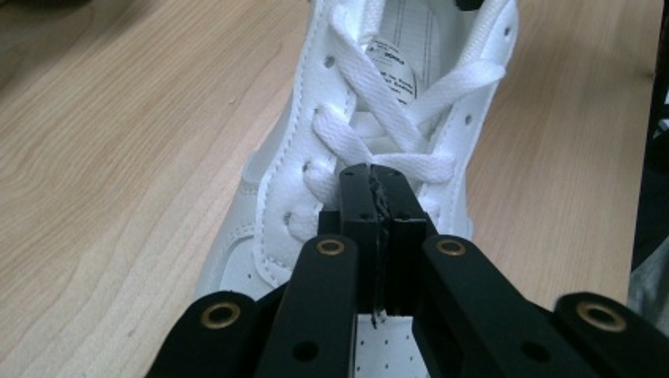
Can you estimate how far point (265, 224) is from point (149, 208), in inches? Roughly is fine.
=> 3 inches
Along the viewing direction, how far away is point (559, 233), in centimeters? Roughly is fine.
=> 21 centimeters
